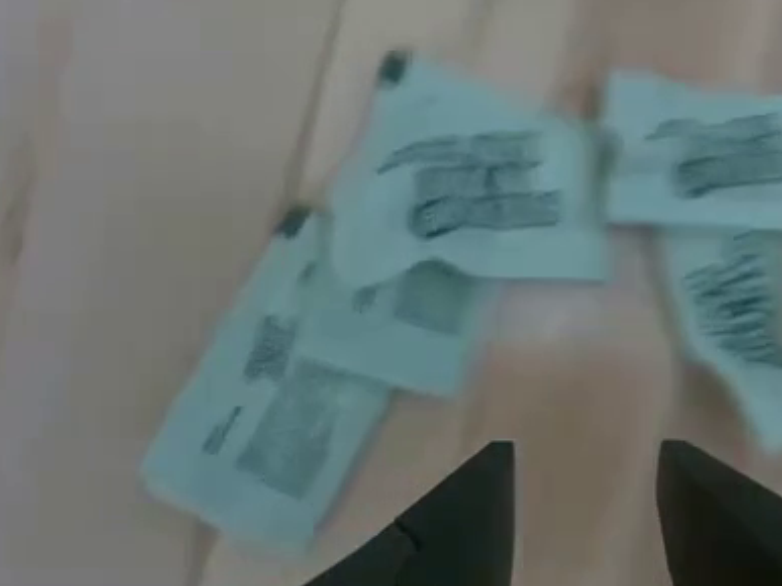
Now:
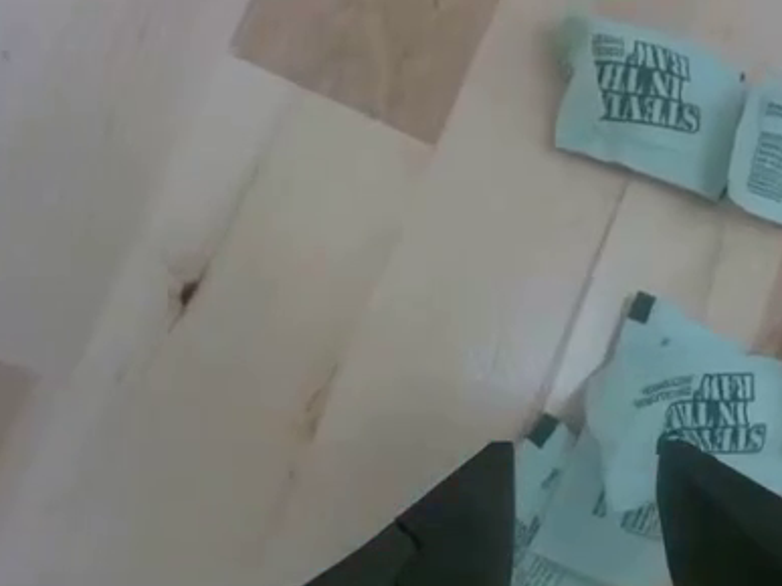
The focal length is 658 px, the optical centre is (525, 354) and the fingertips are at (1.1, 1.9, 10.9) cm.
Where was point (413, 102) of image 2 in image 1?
out of view
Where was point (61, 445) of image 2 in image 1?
out of view
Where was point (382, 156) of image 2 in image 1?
out of view
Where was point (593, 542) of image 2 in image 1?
[368, 341]
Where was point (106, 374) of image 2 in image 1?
out of view
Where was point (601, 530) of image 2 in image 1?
[375, 327]
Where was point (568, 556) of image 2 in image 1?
[344, 359]
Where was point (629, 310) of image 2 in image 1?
[381, 69]
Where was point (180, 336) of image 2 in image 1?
out of view
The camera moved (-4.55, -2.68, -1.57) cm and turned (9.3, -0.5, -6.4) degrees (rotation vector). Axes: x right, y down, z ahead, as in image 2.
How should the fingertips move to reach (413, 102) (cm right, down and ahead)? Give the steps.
Match in image 1: out of view, so can't triangulate
Estimated depth ≈ 14.2 cm
Right of the camera = (x − centre x) × depth / focal length = (413 − 525) × 14.2 / 658 = -2.4 cm
Down from the camera = (y − centre y) × depth / focal length = (102 − 354) × 14.2 / 658 = -5.4 cm
From the fingertips = (right, down, depth) − fingertips = (-2.4, -5.4, 14.2) − (1.1, 1.9, 10.9) = (-3.5, -7.3, 3.3) cm
Would the fingertips close on that exact spot? no
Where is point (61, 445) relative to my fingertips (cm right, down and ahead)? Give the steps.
Match in image 1: out of view, so can't triangulate
Estimated depth ≈ 12.4 cm
Right of the camera ≈ -8.9 cm
Down from the camera ≈ 1.7 cm
From the fingertips = (right, down, depth) − fingertips = (-8.9, 1.7, 12.4) − (1.1, 1.9, 10.9) = (-10.0, -0.2, 1.5) cm
Would the fingertips close on that exact spot? no
